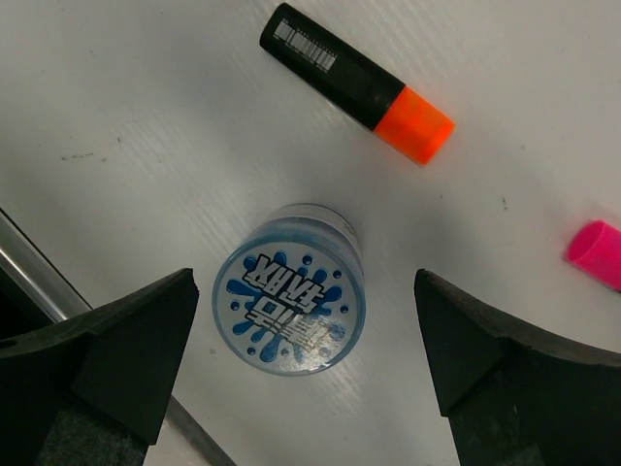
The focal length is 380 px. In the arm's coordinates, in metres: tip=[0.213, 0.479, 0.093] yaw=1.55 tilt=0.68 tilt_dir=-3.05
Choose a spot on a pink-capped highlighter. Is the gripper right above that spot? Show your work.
Pink-capped highlighter: pixel (594, 249)
Going straight down, the gripper lands at: (304, 277)
Offset right in the picture ~ 0.143 m
Offset up in the picture ~ 0.000 m
Picture right, in the arm's axes = (cos(yaw), sin(yaw)) = (cos(1.55), sin(1.55)) = (0.021, 1.000)
Picture up, in the arm's axes = (-sin(yaw), cos(yaw)) = (-1.000, 0.021)
Move = offset right * picture right + offset up * picture up = 0.143 * (0.021, 1.000) + 0.000 * (-1.000, 0.021) = (0.003, 0.143) m
New position = tip + move = (0.213, 0.479) + (0.003, 0.143) = (0.216, 0.622) m
Length of the move = sqrt(0.003**2 + 0.143**2) = 0.143 m
Lined up (within 0.02 m)? 0.143 >= 0.02, so no
